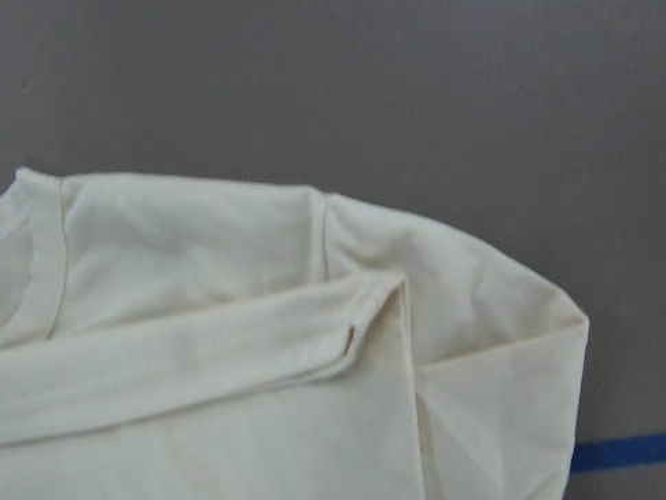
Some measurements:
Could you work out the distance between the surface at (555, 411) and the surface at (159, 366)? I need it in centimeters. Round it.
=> 15
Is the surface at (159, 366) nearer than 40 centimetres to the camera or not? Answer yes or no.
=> Yes
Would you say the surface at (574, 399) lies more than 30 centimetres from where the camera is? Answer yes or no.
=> No
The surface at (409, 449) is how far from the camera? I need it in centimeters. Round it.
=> 22
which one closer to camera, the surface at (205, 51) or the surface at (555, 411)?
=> surface at (555, 411)
